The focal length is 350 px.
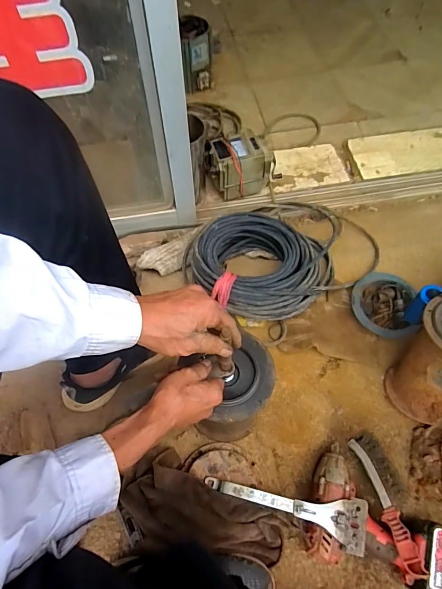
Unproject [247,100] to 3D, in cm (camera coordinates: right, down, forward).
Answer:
(8.5, -64.3, 131.4)

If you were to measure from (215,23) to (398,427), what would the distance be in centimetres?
169.9

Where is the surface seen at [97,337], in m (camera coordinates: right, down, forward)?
(-0.122, 0.046, 0.339)

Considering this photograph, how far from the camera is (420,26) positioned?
1526mm

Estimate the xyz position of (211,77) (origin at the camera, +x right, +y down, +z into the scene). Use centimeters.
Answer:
(-3.9, -72.9, 133.7)

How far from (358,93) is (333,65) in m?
0.165

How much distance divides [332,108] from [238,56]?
0.415m

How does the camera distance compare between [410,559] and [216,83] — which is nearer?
[410,559]

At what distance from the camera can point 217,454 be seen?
0.619m

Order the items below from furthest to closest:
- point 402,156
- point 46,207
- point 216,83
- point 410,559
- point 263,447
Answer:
point 216,83 → point 402,156 → point 263,447 → point 410,559 → point 46,207

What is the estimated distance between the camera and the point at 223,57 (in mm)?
1461

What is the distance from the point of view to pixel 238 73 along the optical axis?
1.333m

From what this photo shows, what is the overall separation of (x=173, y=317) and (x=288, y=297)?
1.343 ft

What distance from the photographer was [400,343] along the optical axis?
780 millimetres

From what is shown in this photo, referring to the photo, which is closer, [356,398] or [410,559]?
[410,559]

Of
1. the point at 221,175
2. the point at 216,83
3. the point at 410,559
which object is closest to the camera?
the point at 410,559

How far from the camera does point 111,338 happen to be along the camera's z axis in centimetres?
34.7

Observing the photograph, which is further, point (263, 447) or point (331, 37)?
point (331, 37)

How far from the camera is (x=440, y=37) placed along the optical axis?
1.485 metres

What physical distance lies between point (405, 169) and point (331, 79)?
1.520 ft

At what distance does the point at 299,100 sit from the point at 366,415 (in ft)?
3.573

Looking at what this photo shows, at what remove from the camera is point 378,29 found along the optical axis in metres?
1.490

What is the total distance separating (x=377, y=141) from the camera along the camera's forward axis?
1.208m
